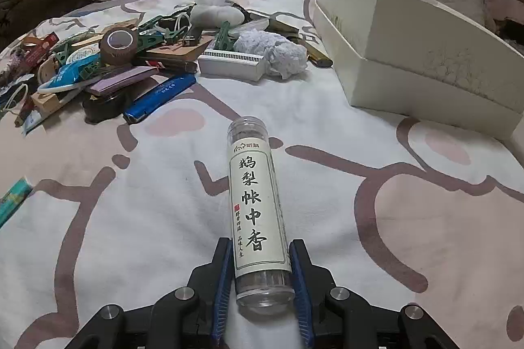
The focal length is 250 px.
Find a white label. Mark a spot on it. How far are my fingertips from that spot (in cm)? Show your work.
Where the fingertips would meet: at (264, 252), depth ≈ 12.9 cm
White label: at (258, 234), depth ≈ 10.1 cm
Forward = object depth - fingertip depth = 10.1 - 12.9 = -2.8 cm
Right of the fingertips ≈ -0.2 cm
Down from the fingertips ≈ -1.6 cm
Distance = √(forward² + right² + down²) = √((-2.8)² + (-0.2)² + (-1.6)²) = 3.2 cm
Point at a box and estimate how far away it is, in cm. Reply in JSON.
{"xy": [402, 53], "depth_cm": 16.8}
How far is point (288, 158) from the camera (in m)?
0.152
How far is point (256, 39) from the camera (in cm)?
21.4
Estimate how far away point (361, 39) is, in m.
0.178
